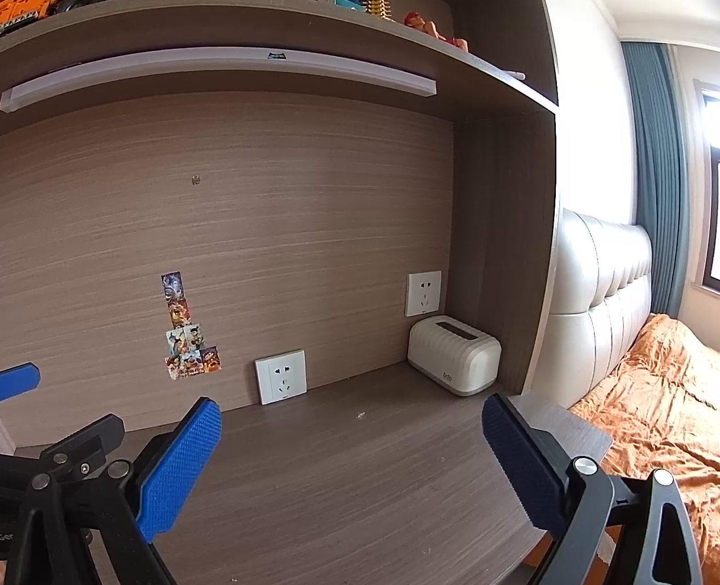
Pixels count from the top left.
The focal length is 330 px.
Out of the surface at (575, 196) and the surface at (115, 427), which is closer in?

surface at (115, 427)

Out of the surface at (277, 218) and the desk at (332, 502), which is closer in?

desk at (332, 502)

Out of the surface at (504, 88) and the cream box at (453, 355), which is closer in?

surface at (504, 88)

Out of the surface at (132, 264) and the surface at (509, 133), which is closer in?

surface at (132, 264)

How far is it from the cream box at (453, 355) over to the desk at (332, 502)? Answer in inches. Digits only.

12.4

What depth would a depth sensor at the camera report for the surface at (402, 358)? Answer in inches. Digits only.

25.9

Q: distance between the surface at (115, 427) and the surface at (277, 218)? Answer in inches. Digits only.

14.9

